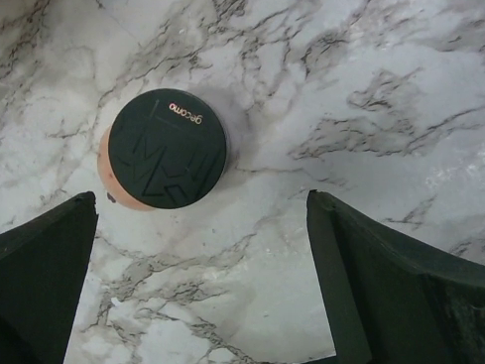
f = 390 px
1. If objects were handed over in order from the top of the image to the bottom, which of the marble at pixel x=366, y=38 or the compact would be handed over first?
the marble
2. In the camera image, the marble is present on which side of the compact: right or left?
right
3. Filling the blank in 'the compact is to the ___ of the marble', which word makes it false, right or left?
right
